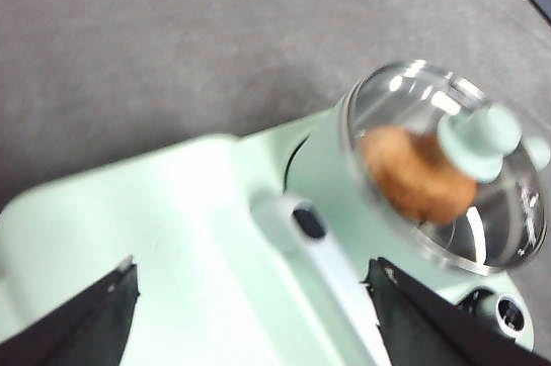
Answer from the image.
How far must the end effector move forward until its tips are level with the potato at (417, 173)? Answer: 16.5 cm
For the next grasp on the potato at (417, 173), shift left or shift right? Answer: Right
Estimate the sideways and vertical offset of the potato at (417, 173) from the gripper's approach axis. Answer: 10.1 cm right and 3.6 cm down
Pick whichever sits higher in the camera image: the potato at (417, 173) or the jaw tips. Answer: The potato at (417, 173)
